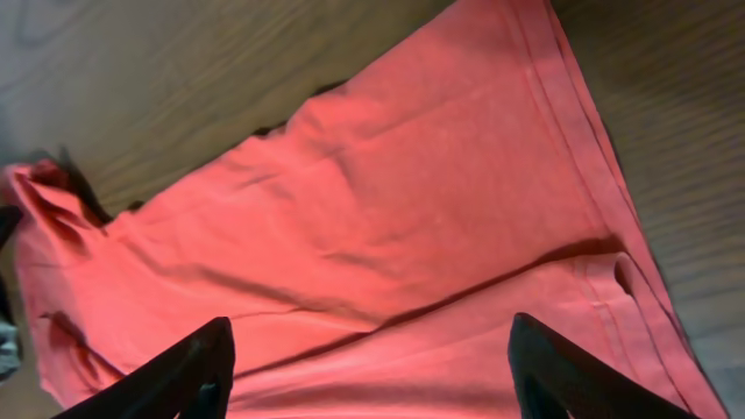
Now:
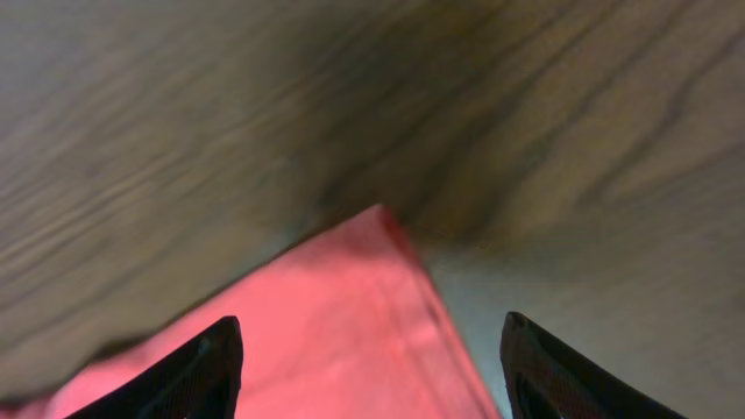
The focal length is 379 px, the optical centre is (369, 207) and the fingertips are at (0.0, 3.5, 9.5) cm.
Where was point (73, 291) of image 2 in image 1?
[297, 55]
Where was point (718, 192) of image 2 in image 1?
out of view
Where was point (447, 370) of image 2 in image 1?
[564, 91]
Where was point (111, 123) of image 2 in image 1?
out of view
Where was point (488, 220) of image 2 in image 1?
out of view
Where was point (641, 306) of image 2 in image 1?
out of view
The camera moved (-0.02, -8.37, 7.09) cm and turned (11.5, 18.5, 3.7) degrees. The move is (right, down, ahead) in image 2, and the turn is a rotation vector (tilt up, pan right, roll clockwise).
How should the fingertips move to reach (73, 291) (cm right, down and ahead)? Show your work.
In image 1: (297, 55)
Lens distortion: small
Corrected for the turn = (297, 55) rotated by (-11.5, -18.5, -3.7) degrees = (157, 134)
Parallax in y = 134 - 291 = -157 px
Pixels from centre = 134 - 207 = -73 px
Depth = (focal length · move down - pixels from centre · move ahead) / parallax = (379 · (-8.37) - (-73) · 7.09) / (-157) = (-3172.23 - (-517.57)) / (-157) = -2654.66 / (-157) = 16.9 cm
Right of the camera = (x - centre x) · depth / focal length = (73 - 369) · 16.9 / 379 = -13.2 cm
Down from the camera = (y - centre y) · depth / focal length = (291 - 207) · 16.9 / 379 = 3.7 cm
Offset = (right, down, depth) - fingertips = (-13.2, 3.7, 16.9) - (0.0, 3.5, 9.5) = (-13.2, 0.2, 7.4) cm
Between the fingers? no
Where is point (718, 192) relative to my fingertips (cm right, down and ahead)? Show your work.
In image 1: out of view, so can't triangulate
Depth by eye ≈ 12.7 cm
Right of the camera ≈ 11.9 cm
Down from the camera ≈ -0.5 cm
Offset = (right, down, depth) - fingertips = (11.9, -0.5, 12.7) - (0.0, 3.5, 9.5) = (11.9, -4.0, 3.2) cm
Between the fingers? no
